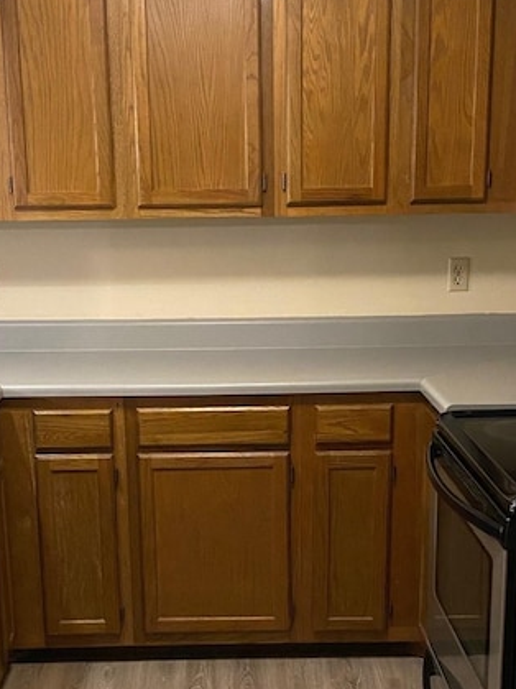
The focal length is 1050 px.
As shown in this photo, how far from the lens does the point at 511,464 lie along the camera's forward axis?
2.15 metres

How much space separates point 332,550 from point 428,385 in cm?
57

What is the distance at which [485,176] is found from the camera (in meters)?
3.18

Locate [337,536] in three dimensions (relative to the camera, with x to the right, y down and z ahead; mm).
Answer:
(238, 574, 3080)

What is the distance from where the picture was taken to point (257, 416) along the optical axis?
301cm

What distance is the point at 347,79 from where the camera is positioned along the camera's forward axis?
10.2 feet

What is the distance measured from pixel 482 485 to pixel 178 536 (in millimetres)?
1210

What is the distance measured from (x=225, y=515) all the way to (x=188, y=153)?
1064 mm

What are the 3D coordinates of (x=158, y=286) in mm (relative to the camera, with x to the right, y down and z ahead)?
(-327, -184, 3474)

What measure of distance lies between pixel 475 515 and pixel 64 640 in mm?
1552

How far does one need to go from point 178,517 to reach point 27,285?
0.96m

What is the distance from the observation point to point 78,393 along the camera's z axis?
2988 mm

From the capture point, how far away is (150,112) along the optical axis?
3120 mm

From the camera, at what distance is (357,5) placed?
122 inches

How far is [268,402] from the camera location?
3.02 meters

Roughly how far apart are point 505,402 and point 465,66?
1034 millimetres

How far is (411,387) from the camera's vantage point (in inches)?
119

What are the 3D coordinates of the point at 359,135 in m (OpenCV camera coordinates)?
(0.29, -0.60, 3.15)
